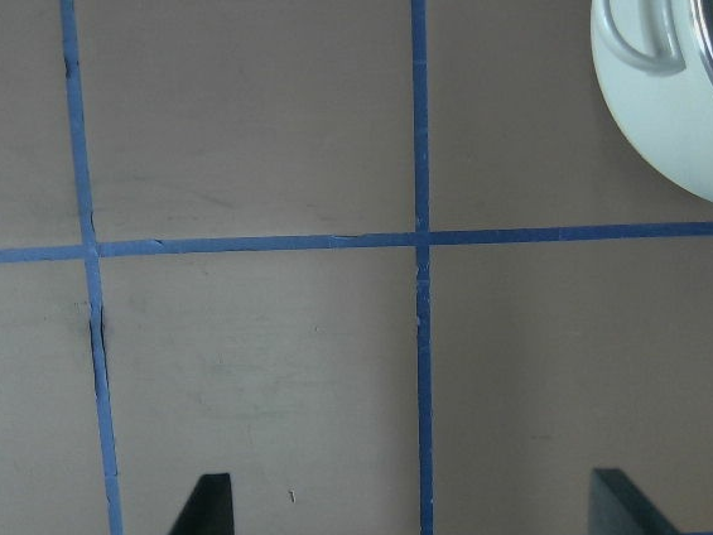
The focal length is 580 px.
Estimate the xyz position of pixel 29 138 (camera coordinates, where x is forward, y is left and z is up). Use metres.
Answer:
(0.418, 0.233, 0.092)

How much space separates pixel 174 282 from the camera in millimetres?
429

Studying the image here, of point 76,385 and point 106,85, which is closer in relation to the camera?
point 106,85

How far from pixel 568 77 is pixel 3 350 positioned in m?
0.456

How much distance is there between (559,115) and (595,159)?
40 mm

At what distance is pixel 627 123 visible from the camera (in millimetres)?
351

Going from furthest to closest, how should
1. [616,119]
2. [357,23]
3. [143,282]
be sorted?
1. [143,282]
2. [357,23]
3. [616,119]

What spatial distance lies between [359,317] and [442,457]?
0.411 feet

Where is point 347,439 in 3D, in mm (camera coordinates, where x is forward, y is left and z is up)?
(441, 7, -131)

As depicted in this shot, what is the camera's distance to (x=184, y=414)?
0.443 m

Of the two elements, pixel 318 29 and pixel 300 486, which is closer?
pixel 318 29

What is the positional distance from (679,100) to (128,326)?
384 mm

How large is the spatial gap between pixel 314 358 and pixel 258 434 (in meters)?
0.074

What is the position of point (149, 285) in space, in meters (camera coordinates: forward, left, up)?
(0.430, 0.152, -0.013)

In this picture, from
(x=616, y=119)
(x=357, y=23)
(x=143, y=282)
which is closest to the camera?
(x=616, y=119)

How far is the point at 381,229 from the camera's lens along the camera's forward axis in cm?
41.9

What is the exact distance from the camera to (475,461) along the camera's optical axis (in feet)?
1.445

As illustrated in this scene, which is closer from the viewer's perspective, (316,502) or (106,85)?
(106,85)

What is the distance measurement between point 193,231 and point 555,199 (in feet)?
0.854

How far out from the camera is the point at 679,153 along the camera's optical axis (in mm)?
326

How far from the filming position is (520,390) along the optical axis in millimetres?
432

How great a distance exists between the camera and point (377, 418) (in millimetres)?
438

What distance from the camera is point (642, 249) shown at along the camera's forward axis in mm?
415
